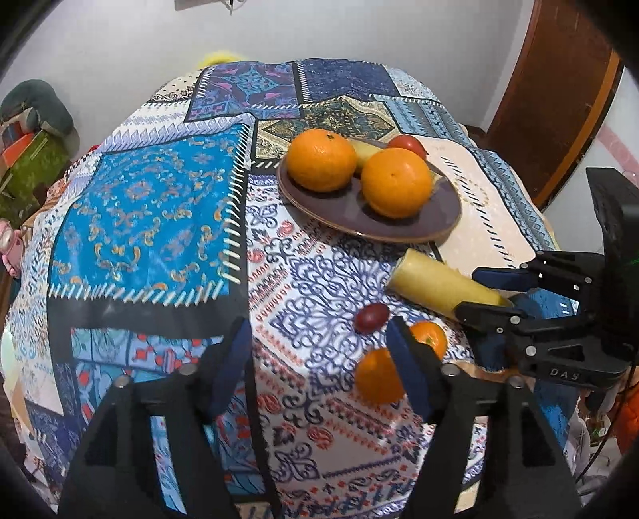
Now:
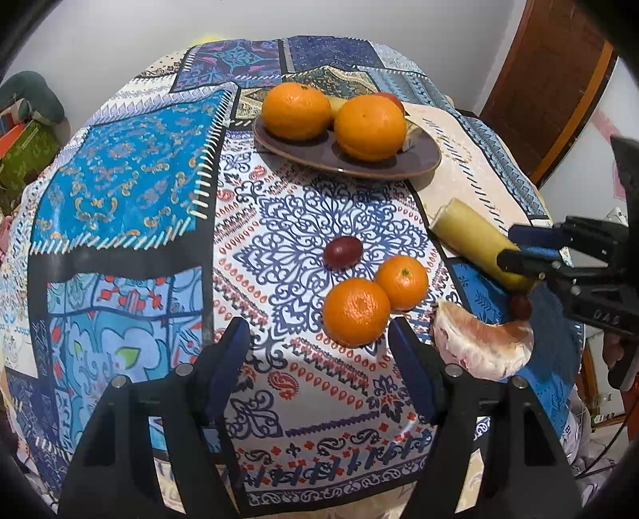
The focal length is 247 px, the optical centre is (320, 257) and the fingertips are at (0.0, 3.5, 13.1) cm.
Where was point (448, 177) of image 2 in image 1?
[466, 225]
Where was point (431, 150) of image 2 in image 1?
[453, 204]
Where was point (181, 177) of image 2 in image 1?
[208, 232]
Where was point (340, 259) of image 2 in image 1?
[370, 325]
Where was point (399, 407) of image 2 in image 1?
[416, 450]
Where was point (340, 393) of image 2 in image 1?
[368, 442]
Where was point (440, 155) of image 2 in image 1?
[460, 205]
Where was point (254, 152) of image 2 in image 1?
[280, 204]
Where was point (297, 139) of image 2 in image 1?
[323, 191]
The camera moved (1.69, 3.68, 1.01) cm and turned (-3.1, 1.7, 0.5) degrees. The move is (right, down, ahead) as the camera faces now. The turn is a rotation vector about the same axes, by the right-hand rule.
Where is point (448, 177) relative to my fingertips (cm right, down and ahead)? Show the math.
Match in image 1: (466, 225)
Lens distortion: too large to triangulate
Estimated depth ≈ 23.1 cm
Right of the camera ≈ 13.9 cm
Down from the camera ≈ -8.6 cm
From the fingertips = (right, down, depth) - fingertips = (13.9, -8.6, 23.1) - (0.0, 3.5, 13.1) = (13.9, -12.1, 10.0) cm
Would closing now pinch that exact spot? no
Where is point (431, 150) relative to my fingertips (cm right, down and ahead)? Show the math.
Match in image 1: (453, 204)
Lens distortion: too large to triangulate
Estimated depth ≈ 22.2 cm
Right of the camera ≈ 11.6 cm
Down from the camera ≈ -11.2 cm
From the fingertips = (right, down, depth) - fingertips = (11.6, -11.2, 22.2) - (0.0, 3.5, 13.1) = (11.6, -14.7, 9.1) cm
Would closing now pinch that exact spot? no
